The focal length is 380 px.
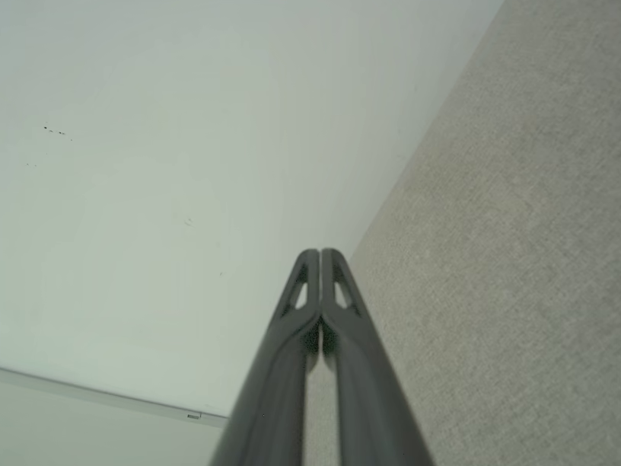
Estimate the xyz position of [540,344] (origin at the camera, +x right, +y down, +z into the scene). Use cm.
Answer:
(11.2, 5.4, 17.6)

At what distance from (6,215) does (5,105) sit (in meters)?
0.233

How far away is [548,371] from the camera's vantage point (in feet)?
0.553

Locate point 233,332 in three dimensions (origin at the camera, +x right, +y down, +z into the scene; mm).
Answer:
(-186, 238, 895)

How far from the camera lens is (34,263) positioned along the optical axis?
80.1 cm

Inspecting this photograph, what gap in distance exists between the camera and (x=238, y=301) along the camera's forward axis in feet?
2.752

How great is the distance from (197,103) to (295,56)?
6.91 inches

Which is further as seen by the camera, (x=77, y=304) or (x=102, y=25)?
(x=77, y=304)

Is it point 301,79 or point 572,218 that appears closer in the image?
point 572,218

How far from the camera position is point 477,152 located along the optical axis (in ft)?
0.927

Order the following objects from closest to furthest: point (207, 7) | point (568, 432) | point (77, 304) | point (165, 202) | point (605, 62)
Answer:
point (568, 432) → point (605, 62) → point (207, 7) → point (165, 202) → point (77, 304)

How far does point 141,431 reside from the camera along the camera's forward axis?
104.0 centimetres

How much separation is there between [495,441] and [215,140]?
23.14 inches

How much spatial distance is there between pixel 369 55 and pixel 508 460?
54.1 cm

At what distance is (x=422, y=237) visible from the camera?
0.314 metres

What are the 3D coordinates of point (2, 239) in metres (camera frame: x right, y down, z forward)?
(-0.641, 0.013, 0.767)

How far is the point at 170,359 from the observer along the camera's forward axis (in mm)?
955

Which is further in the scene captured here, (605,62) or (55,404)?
(55,404)

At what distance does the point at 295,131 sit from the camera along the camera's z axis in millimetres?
627

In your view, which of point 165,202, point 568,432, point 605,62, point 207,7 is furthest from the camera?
point 165,202

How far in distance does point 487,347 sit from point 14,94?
770 millimetres

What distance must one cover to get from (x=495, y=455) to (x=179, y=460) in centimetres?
109.1

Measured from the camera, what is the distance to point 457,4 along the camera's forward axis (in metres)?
0.522
